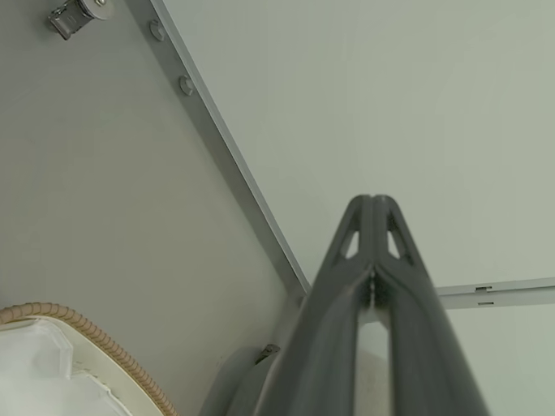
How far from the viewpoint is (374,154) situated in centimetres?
66.6

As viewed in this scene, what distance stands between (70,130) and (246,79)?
25.7cm

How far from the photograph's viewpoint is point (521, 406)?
0.972 meters

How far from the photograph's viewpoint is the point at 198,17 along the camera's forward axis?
61.2 centimetres

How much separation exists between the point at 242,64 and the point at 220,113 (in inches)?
4.15

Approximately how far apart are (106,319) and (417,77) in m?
0.544

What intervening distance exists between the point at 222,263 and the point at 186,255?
0.317ft

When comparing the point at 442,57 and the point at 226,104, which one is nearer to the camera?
the point at 442,57

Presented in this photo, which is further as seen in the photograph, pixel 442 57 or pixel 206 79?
pixel 206 79

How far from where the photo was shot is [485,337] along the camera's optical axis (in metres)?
0.857

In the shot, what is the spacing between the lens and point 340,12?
0.540 metres

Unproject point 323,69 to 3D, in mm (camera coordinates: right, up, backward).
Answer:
(71, 215, -601)

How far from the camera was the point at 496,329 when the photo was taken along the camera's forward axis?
0.832 m

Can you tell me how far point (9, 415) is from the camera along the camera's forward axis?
41.7cm

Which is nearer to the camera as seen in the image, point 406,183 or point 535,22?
point 535,22

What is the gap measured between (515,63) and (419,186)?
10.22 inches

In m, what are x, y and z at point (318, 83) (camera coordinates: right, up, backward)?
(0.065, 0.197, -0.618)

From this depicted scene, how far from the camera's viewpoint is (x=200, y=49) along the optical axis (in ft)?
2.116

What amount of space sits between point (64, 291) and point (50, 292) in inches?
0.62

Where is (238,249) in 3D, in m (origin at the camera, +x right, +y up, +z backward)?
(-0.074, -0.082, -0.834)

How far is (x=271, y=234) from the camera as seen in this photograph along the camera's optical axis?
37.51 inches

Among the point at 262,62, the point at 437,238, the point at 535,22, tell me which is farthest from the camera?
the point at 437,238

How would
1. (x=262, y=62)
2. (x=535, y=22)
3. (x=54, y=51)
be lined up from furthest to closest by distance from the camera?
(x=262, y=62) > (x=54, y=51) > (x=535, y=22)
